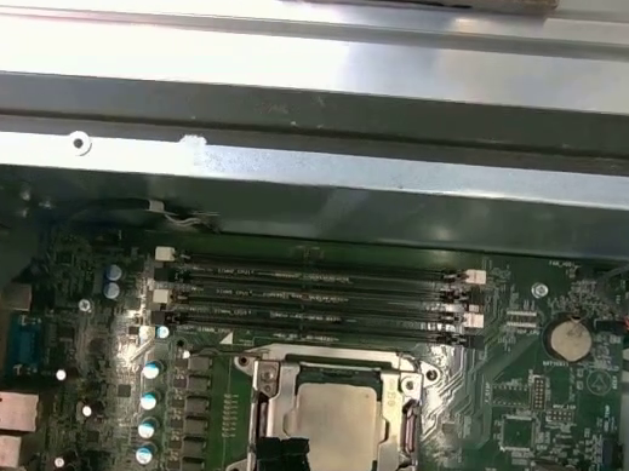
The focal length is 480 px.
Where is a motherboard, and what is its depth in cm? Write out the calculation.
Pixel: (452, 377)
Opposite edges: (2, 387), (618, 393)
Size in the image = sqrt((618 - 2)^2 + (393 - 387)^2) = 616 px
Actual size: about 29.7 cm
Depth = focal length * actual size / size in the image = 480 * 29.7 / 616 = 23.1 cm
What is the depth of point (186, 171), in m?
0.095
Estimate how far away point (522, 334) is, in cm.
23.9
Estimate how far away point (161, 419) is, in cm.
23.9
